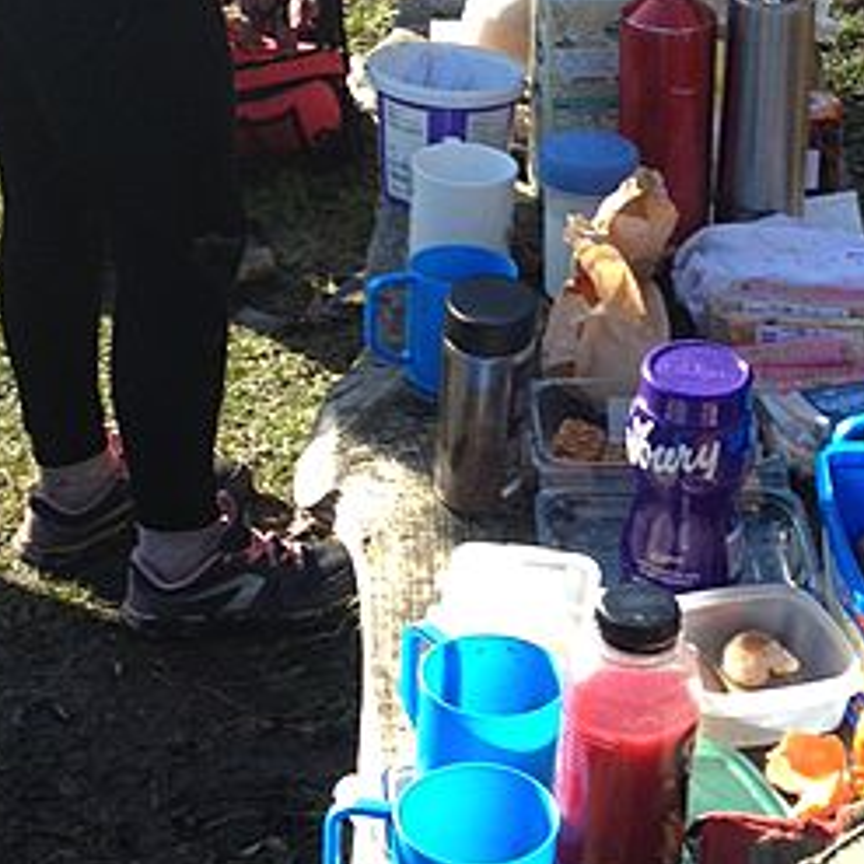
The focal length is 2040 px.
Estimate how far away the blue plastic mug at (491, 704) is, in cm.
229.7
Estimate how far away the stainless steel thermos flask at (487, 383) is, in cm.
300.0
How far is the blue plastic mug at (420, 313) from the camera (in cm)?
328.7
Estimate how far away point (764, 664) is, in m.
2.654
